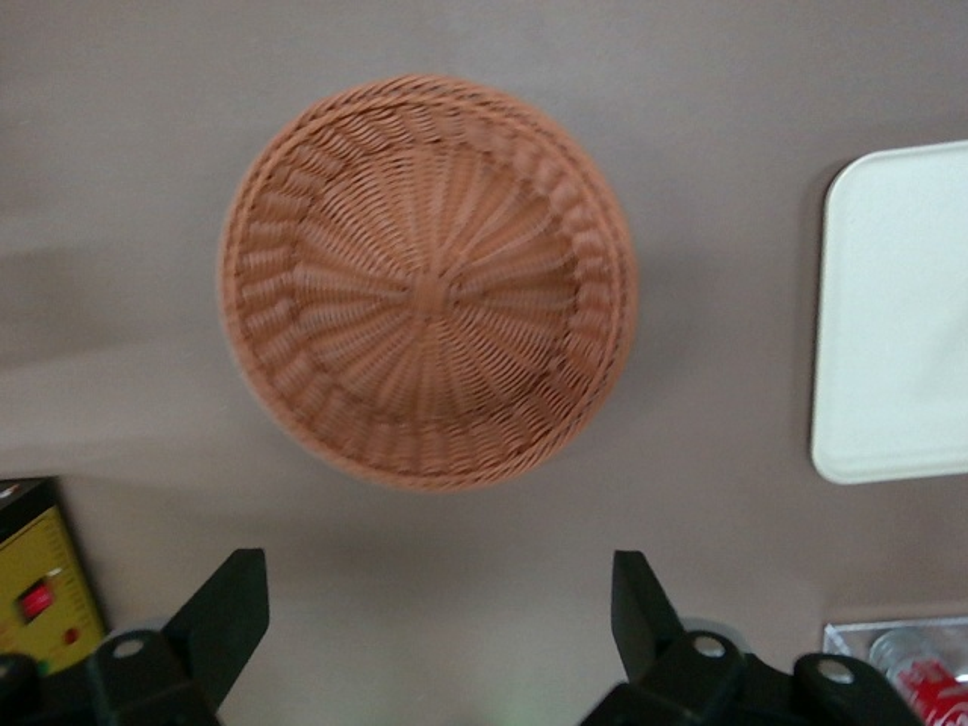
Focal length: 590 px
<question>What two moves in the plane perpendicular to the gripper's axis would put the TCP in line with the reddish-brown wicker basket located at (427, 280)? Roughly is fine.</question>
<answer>Go 3 centimeters left and 7 centimeters up.</answer>
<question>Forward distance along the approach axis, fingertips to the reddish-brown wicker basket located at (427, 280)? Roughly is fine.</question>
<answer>30 centimeters from the fingertips.</answer>
